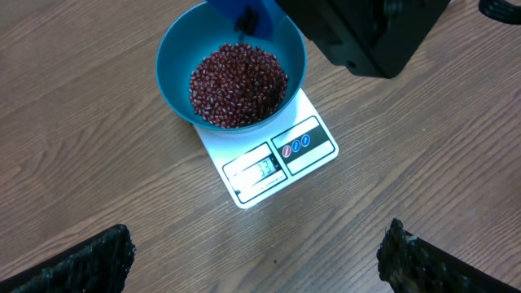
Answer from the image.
Question: tool tip to the bowl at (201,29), in tool frame
Use inches.
Answer: 3.0 in to the left; 2.3 in up; 11.4 in forward

Question: How far past the fingertips, in the pointing direction, is the scale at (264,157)? Use inches.
Answer: 9.1 in

